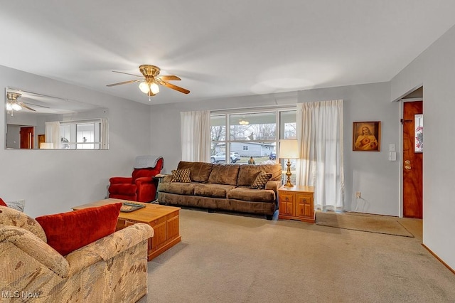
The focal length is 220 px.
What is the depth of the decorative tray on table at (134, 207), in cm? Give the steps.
Endpoints: (122, 203), (145, 207)
Actual size ≈ 30.6 cm
Size in pixels = sqrt((145 - 122)^2 + (207 - 203)^2) = 23 px
Distance from the camera = focal length * actual size / size in pixels = 220 * 30.6 / 23 = 292.7 cm
